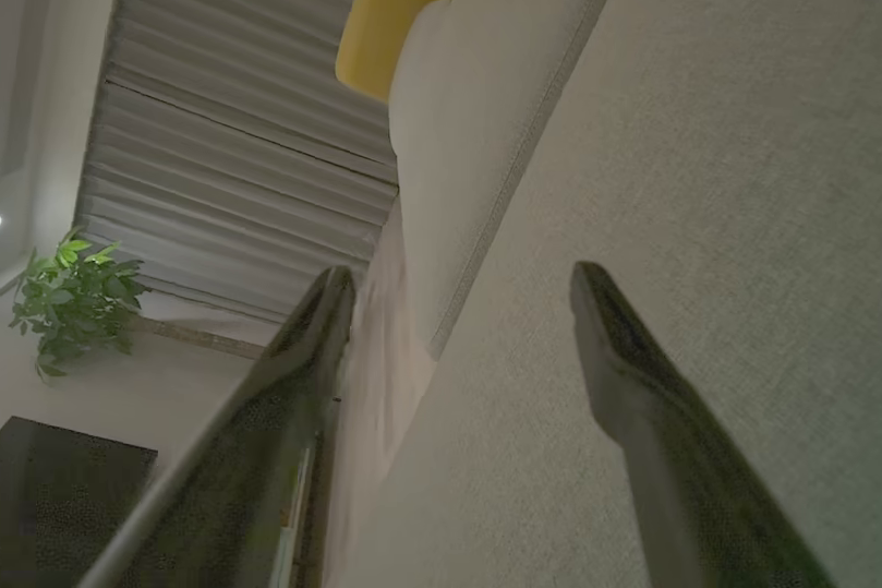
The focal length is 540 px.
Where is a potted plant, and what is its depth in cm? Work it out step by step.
Location: (79, 291)
Edge pixels: (58, 244), (93, 349)
Apparent span = √((93 - 58)² + (349 - 244)²) = 111 px
Real span ≈ 63.6 cm
Distance = focal length · real span / apparent span = 540 · 63.6 / 111 = 309.4 cm
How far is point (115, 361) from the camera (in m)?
3.19
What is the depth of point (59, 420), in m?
2.69
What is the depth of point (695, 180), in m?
0.21
